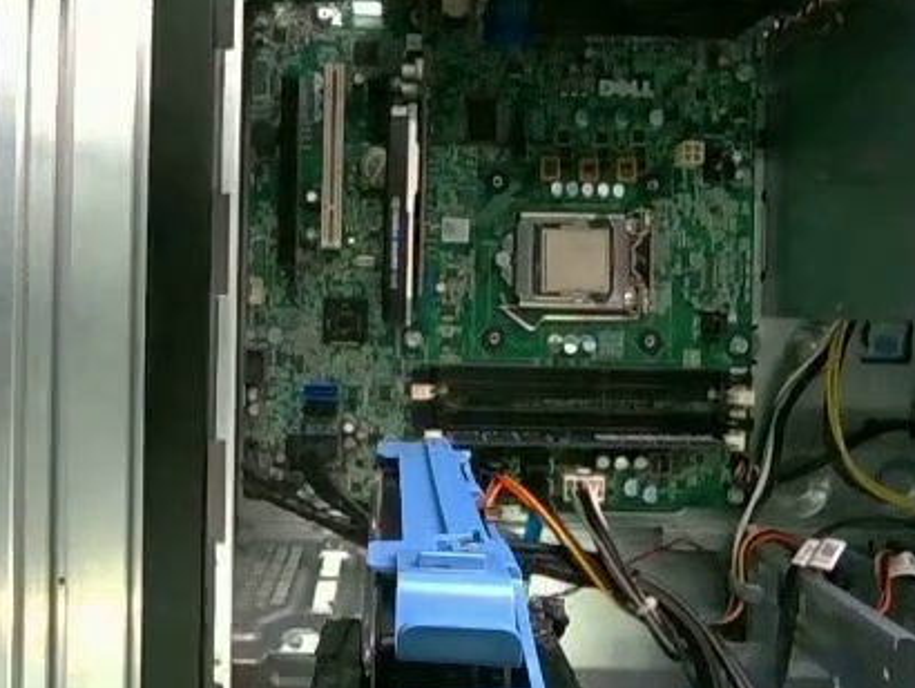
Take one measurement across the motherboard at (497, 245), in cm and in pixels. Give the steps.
Physical size ≈ 19.9 cm
Endpoints: (489, 465), (506, 45)
Apparent size = √((506 - 489)² + (465 - 45)²) = 420 px
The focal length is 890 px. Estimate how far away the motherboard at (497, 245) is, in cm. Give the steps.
Distance = focal length × physical size / apparent size = 890 × 19.9 / 420 = 42.2 cm
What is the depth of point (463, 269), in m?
0.424
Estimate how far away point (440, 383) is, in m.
0.413
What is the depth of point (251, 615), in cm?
32.0
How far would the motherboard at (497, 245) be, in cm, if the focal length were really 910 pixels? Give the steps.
Distance = focal length × physical size / apparent size = 910 × 19.9 / 420 = 43.1 cm
